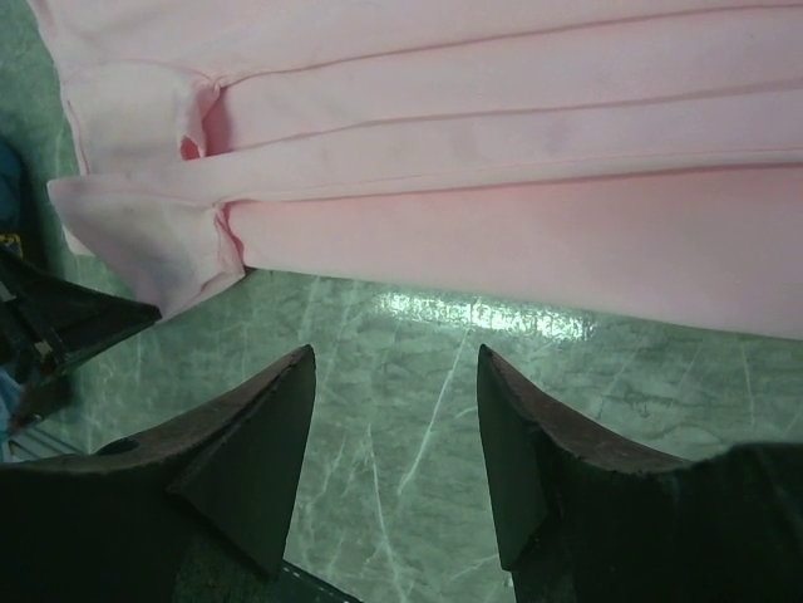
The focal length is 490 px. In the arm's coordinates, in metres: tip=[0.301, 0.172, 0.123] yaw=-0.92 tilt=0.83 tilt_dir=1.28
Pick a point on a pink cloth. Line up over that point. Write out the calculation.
Pink cloth: pixel (586, 153)
Where the gripper would land: (527, 291)
Error right in the picture ≈ 0.023 m
Error up in the picture ≈ 0.064 m
Picture right, in the arm's axes = (cos(yaw), sin(yaw)) = (cos(-0.92), sin(-0.92)) = (0.606, -0.796)
Picture up, in the arm's axes = (-sin(yaw), cos(yaw)) = (0.796, 0.606)
Move = error right × picture right + error up × picture up = 0.023 × (0.606, -0.796) + 0.064 × (0.796, 0.606) = (0.065, 0.020) m
Target = tip + move = (0.301, 0.172) + (0.065, 0.020) = (0.366, 0.192) m
Distance to move = √(0.065² + 0.020²) = 0.068 m
Lined up before the move (within 0.02 m)? 0.068 ≥ 0.02, so no
